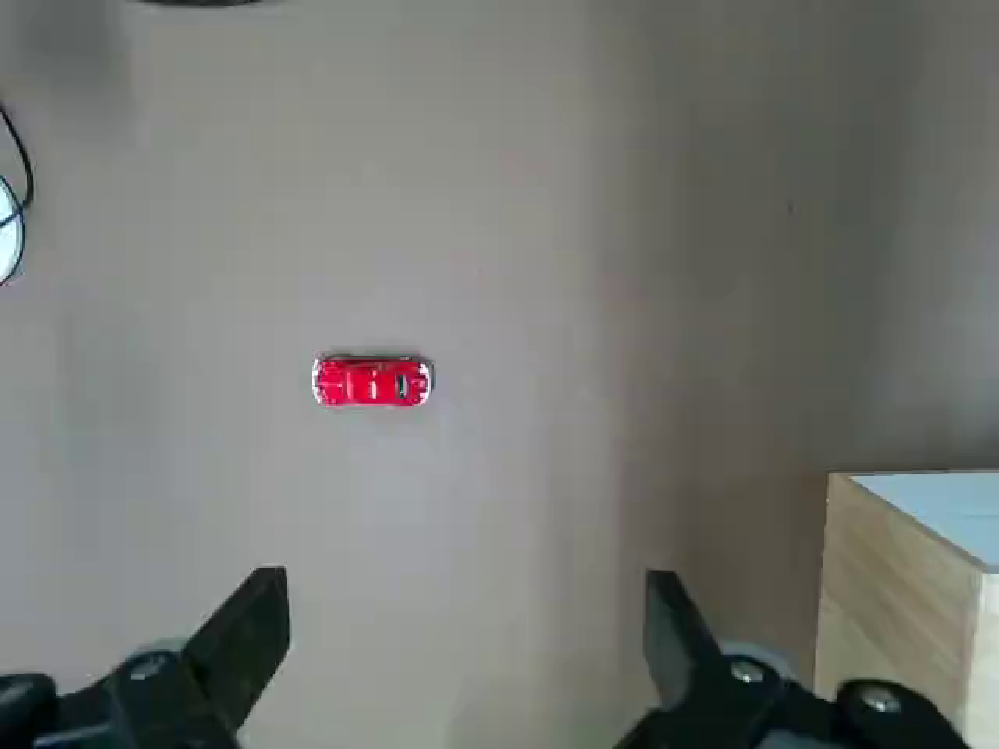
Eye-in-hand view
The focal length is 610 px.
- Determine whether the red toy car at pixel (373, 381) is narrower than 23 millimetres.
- No
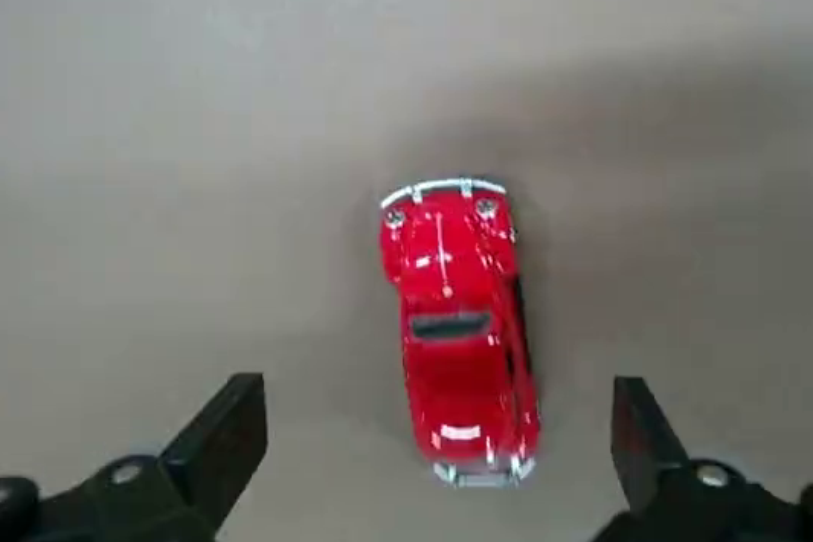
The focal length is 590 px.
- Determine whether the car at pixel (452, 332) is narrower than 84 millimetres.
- Yes
